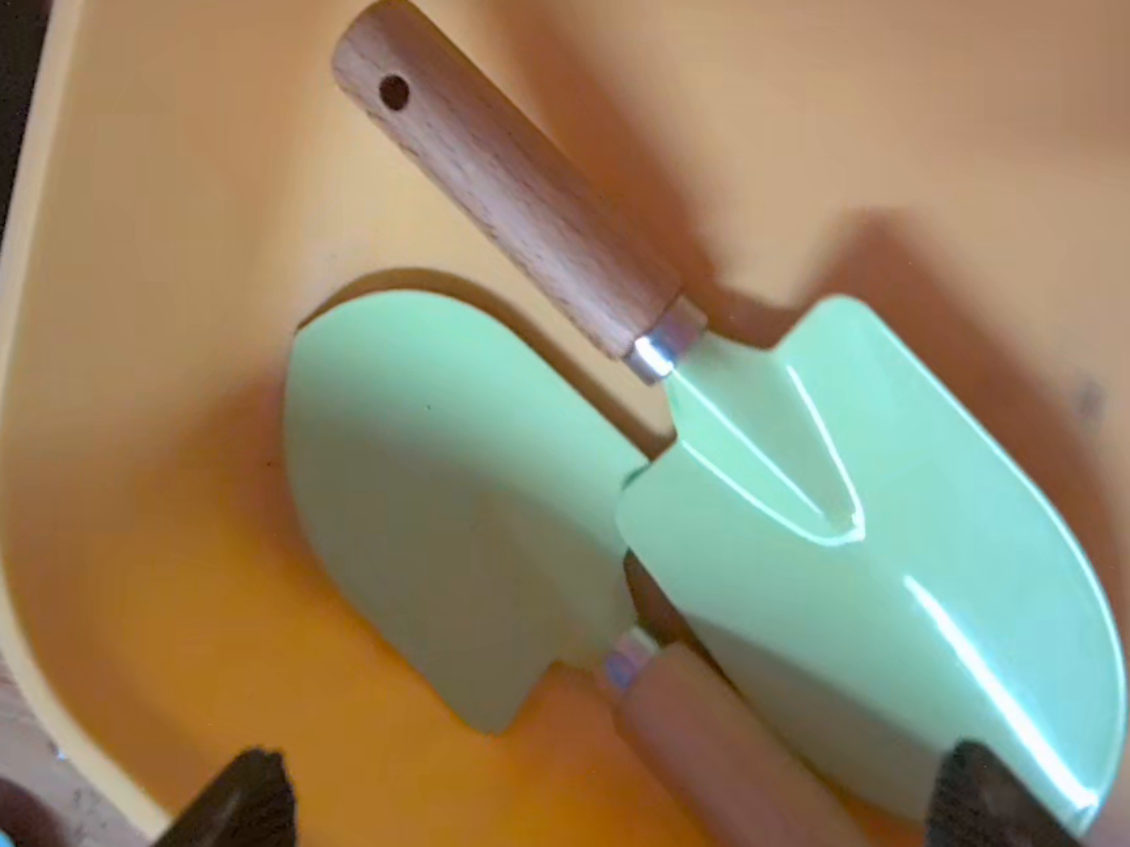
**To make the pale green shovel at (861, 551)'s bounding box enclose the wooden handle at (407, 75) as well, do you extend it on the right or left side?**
left

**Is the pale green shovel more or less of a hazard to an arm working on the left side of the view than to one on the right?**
less

